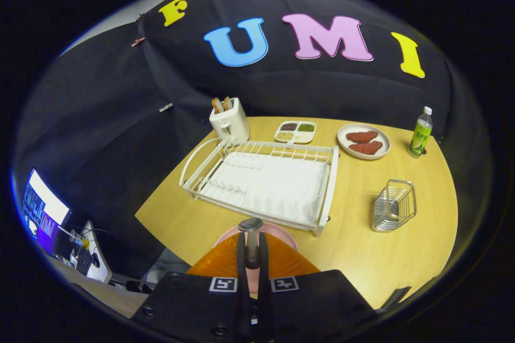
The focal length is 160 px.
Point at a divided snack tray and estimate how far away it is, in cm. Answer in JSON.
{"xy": [295, 132], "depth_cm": 63.5}
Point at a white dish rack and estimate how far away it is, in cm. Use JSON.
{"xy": [264, 181], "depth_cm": 48.3}
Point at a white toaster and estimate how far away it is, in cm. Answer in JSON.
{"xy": [230, 120], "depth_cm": 57.0}
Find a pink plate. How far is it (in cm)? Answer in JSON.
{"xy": [282, 231], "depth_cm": 34.4}
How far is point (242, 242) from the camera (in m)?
0.116
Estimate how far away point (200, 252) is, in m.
0.355
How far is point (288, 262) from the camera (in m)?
0.087
